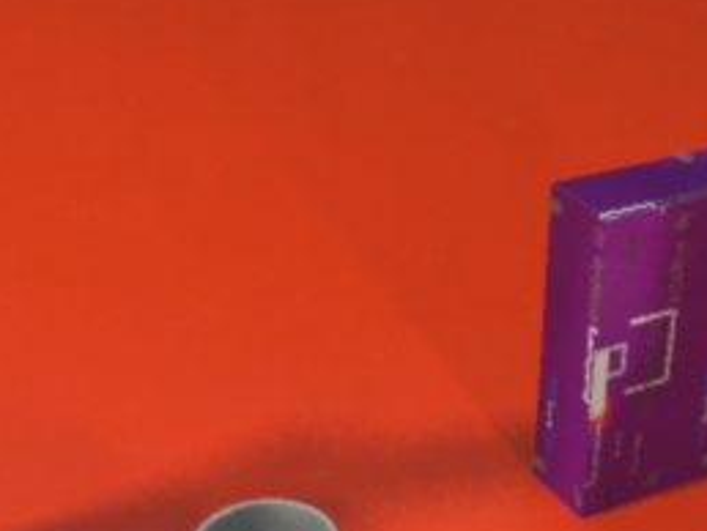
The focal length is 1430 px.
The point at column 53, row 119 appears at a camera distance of 146.7 cm.
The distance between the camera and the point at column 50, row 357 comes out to 106.1 cm.
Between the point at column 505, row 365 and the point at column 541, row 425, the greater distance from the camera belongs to the point at column 505, row 365.
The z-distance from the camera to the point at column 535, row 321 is 109.8 cm.
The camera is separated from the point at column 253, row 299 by 113.4 cm.
